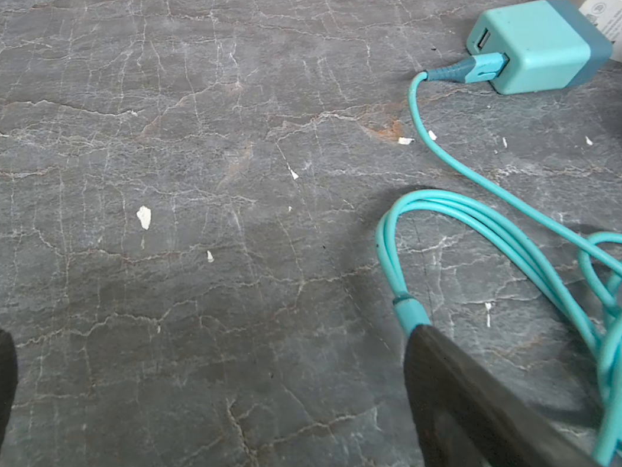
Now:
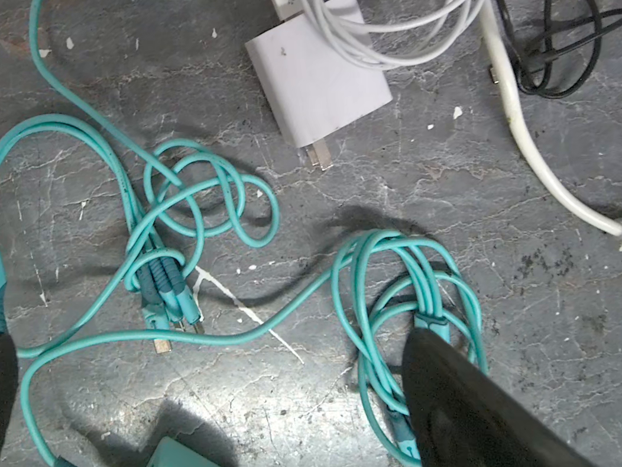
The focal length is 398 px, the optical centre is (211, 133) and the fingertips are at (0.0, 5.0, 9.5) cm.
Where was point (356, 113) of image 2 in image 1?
out of view
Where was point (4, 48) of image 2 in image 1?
[365, 133]
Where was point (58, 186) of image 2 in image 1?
[450, 277]
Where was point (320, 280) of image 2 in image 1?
out of view
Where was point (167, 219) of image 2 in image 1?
out of view
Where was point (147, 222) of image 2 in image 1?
[619, 333]
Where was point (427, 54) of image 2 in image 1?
out of view
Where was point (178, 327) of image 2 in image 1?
out of view
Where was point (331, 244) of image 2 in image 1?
out of view
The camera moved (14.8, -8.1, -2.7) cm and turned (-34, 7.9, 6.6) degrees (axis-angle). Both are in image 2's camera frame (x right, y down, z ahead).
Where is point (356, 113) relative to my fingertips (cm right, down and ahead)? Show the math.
In image 1: out of view, so can't triangulate
Depth ≈ 17.7 cm
Right of the camera = (x − centre x) × depth ÷ focal length = (356 − 211) × 17.7 ÷ 398 = 6.4 cm
Down from the camera = (y − centre y) × depth ÷ focal length = (113 − 133) × 17.7 ÷ 398 = -0.9 cm
From the fingertips = (right, down, depth) − fingertips = (6.4, -0.9, 17.7) − (0.0, 5.0, 9.5) = (6.4, -5.9, 8.2) cm
Would closing now pinch that exact spot? no
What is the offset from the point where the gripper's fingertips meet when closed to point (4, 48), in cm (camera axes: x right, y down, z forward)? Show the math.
In image 1: (365, 133)
Lens distortion: small
With the camera's turn undone = (365, 133) rotated by (34, -7.9, -6.6) degrees = (312, -148)
Parallax in x = 312 − 4 = 308 px
Pixels from centre = 312 − 211 = 101 px
Depth = (focal length × move right − pixels from centre × move ahead) ÷ parallax = (398 × 14.8 − 101 × (-2.7)) ÷ 308 = (5890.4 − (-272.7)) ÷ 308 = 6163.1 ÷ 308 = 20.0 cm
Right of the camera ≈ -10.4 cm
Down from the camera ≈ -4.0 cm
From the fingertips = (right, down, depth) − fingertips = (-10.4, -4.0, 20.0) − (0.0, 5.0, 9.5) = (-10.4, -9.0, 10.5) cm
Would closing now pinch that exact spot? no
